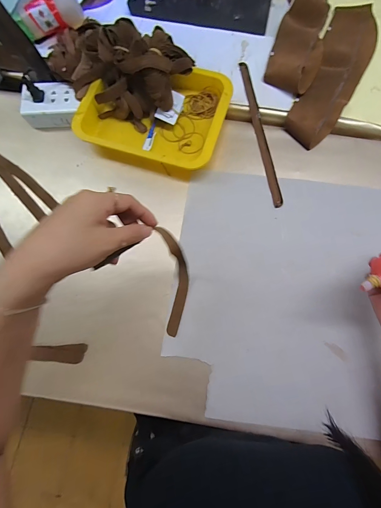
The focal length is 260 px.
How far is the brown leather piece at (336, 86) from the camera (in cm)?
51.9
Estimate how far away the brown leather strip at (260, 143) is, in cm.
50.2
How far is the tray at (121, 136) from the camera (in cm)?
48.5
